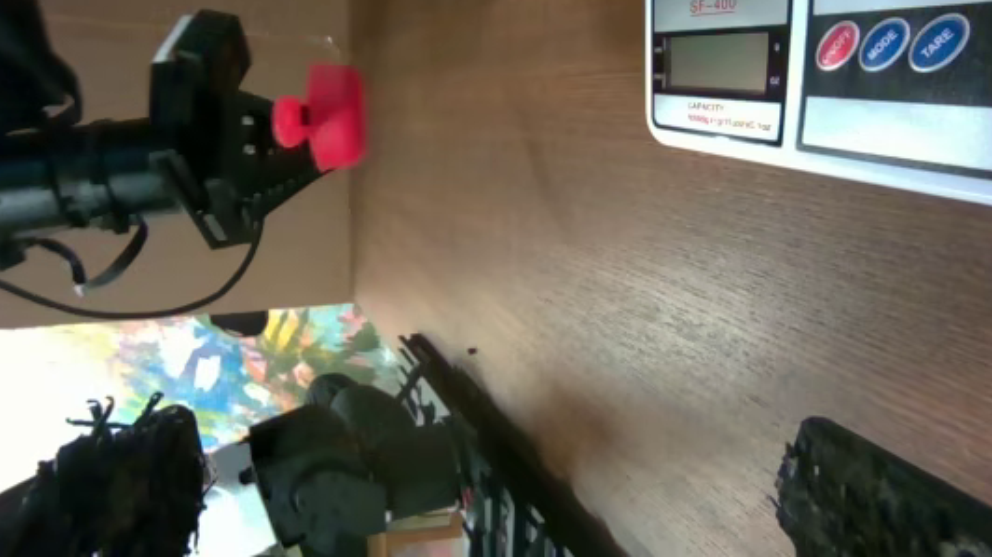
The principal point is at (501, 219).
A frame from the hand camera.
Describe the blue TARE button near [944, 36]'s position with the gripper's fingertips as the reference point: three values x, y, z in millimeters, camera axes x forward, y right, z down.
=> [53, 110, -81]
